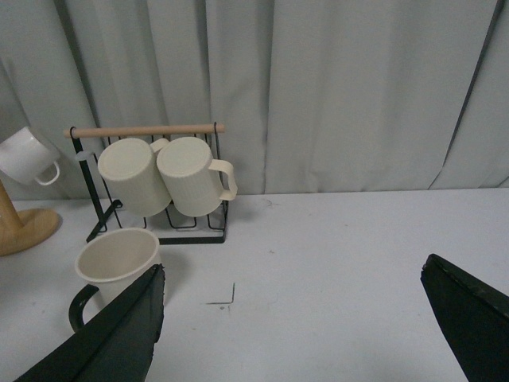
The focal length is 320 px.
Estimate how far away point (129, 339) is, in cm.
7.8
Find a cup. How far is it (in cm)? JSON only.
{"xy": [116, 259], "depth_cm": 41.7}
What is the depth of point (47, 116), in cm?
52.2
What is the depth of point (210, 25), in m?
0.44
